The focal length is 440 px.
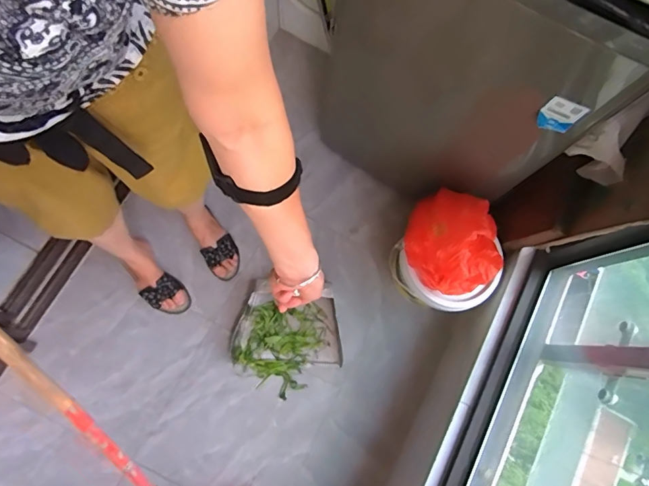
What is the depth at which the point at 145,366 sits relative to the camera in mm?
1237

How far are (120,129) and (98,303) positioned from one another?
0.828 meters

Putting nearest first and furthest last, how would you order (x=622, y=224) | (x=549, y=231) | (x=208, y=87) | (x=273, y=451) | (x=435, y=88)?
(x=208, y=87), (x=622, y=224), (x=549, y=231), (x=273, y=451), (x=435, y=88)

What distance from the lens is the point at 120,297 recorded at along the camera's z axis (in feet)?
4.224

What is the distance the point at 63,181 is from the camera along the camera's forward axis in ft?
2.312

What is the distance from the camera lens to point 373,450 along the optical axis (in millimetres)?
1202

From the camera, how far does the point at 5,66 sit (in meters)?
0.257

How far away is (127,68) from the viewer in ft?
1.660

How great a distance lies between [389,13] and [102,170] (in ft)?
3.208

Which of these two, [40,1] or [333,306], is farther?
[333,306]

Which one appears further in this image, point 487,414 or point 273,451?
point 273,451

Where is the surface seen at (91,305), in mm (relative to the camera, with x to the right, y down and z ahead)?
(-635, 171, 1261)

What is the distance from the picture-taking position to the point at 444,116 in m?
1.302

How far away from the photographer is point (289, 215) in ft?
1.559

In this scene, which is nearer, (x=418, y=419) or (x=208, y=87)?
(x=208, y=87)

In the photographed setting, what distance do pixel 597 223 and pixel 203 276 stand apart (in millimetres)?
1000

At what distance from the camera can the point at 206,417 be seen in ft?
3.953

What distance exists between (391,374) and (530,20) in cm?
96.2

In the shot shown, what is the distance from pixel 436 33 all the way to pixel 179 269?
102.0cm

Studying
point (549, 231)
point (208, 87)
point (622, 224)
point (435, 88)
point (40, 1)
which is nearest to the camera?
point (40, 1)

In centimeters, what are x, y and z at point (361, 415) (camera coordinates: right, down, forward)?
(10.7, 49.0, 124.2)

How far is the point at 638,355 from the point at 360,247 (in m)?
0.770

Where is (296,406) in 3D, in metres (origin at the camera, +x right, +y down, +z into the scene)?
(-0.073, 0.448, 1.217)
